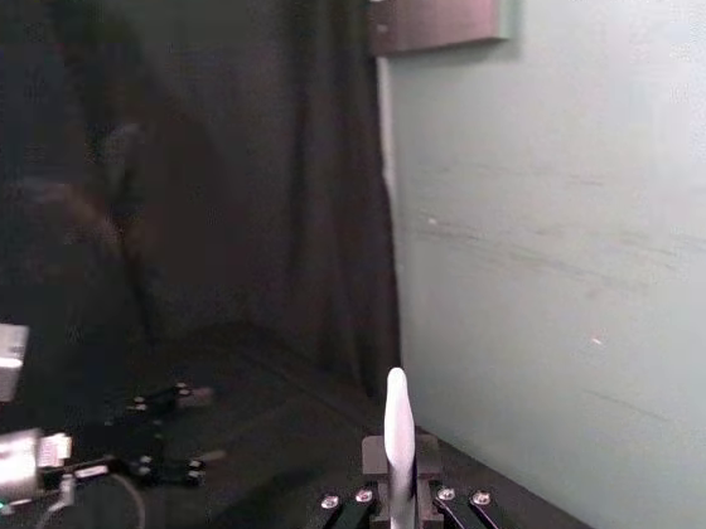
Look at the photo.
Measured from the camera, the farther of point <687, 276> and point <83, 427> is point <687, 276>.
The distance between the camera and point <66, 407> comes out to 73.1 cm.
The image puts point <344, 323> at a depth of 102.3 cm.
